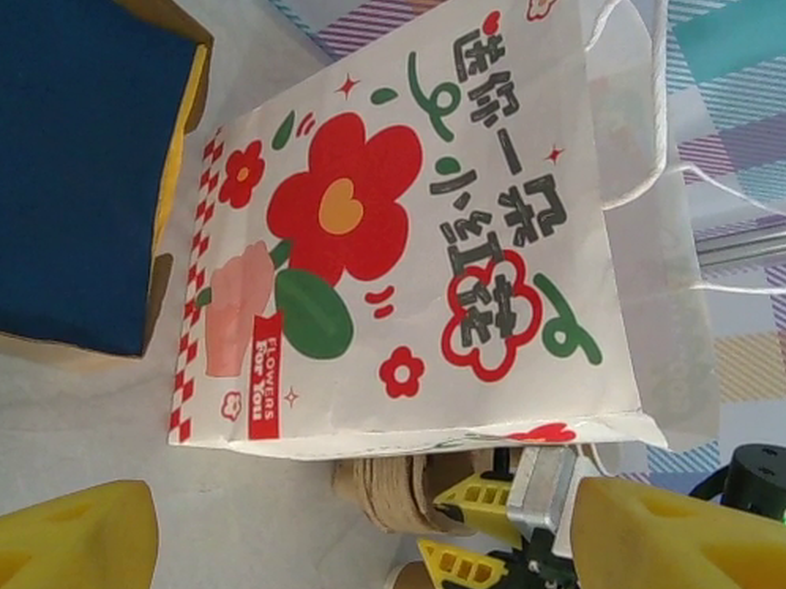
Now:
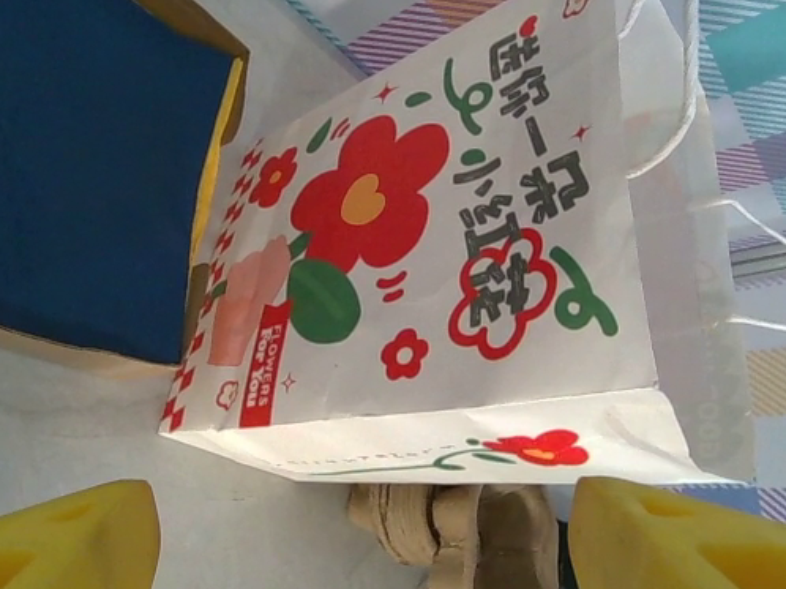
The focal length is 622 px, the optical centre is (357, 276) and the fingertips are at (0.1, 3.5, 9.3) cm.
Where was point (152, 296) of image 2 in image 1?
[113, 287]
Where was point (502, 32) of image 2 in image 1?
[465, 26]
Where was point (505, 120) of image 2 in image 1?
[477, 128]
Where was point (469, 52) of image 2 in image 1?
[432, 47]
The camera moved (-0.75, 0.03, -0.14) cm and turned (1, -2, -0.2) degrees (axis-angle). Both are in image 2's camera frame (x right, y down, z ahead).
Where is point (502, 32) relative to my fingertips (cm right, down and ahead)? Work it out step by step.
In image 1: (465, 26)
Lens distortion: small, but there's too little parallax to triangulate reliably
Estimated depth ≈ 28.5 cm
Right of the camera = (x − centre x) × depth / focal length = (502 − 357) × 28.5 / 622 = 6.6 cm
Down from the camera = (y − centre y) × depth / focal length = (32 − 276) × 28.5 / 622 = -11.2 cm
Offset = (right, down, depth) − fingertips = (6.6, -11.2, 28.5) − (0.1, 3.5, 9.3) = (6.5, -14.7, 19.2) cm
If I closed now, would that point be between the fingertips? no
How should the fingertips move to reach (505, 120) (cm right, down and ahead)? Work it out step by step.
In image 1: (477, 128)
Lens distortion: too large to triangulate
Estimated depth ≈ 25.7 cm
Right of the camera = (x − centre x) × depth / focal length = (505 − 357) × 25.7 / 622 = 6.1 cm
Down from the camera = (y − centre y) × depth / focal length = (120 − 276) × 25.7 / 622 = -6.4 cm
Offset = (right, down, depth) − fingertips = (6.1, -6.4, 25.7) − (0.1, 3.5, 9.3) = (6.0, -9.9, 16.4) cm
If I closed now, would that point be between the fingertips? no
